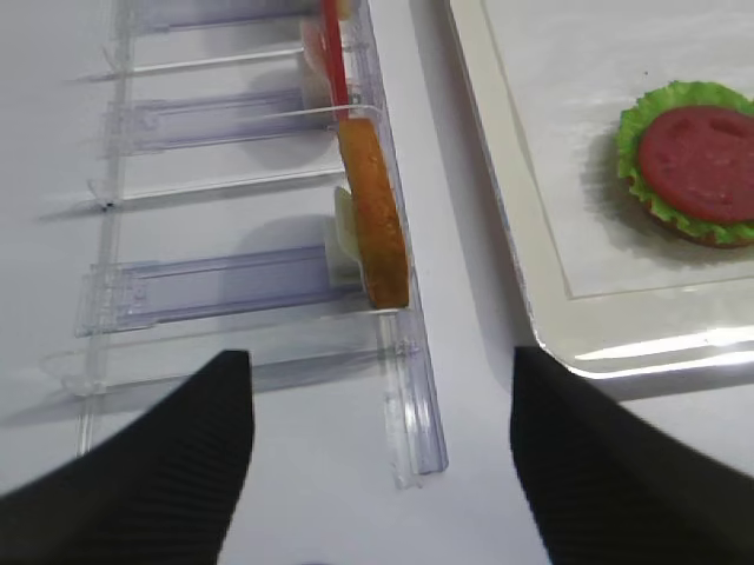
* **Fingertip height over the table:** 18.2 cm
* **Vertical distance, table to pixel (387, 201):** 9.6 cm
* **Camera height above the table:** 30.2 cm
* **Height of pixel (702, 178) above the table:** 3.3 cm
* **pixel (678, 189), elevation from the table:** 3.5 cm
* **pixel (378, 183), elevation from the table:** 9.8 cm
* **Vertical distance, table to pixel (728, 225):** 2.9 cm
